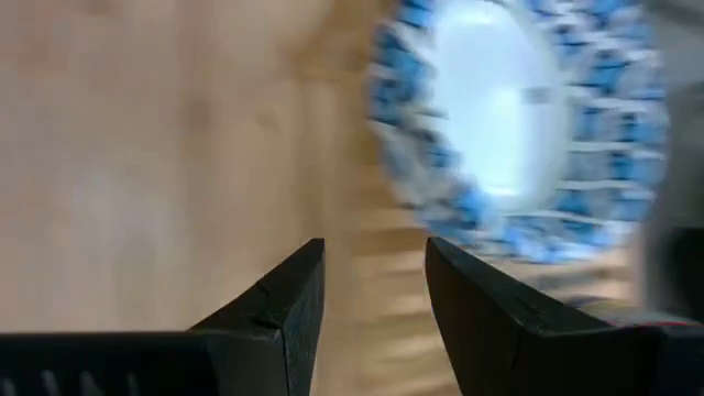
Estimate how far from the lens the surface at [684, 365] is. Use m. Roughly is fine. 0.04 metres
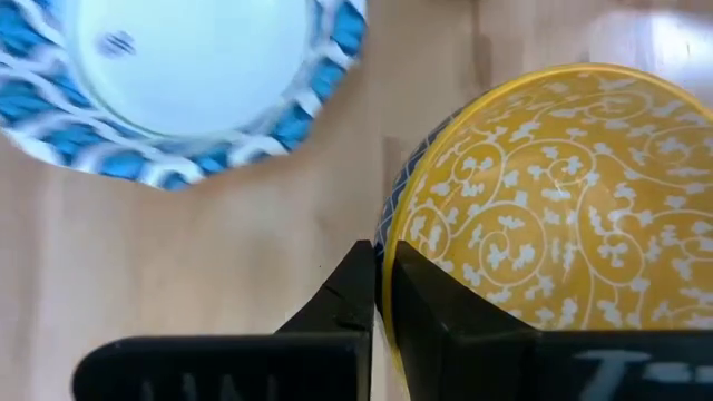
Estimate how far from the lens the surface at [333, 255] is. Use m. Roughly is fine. 0.20 metres
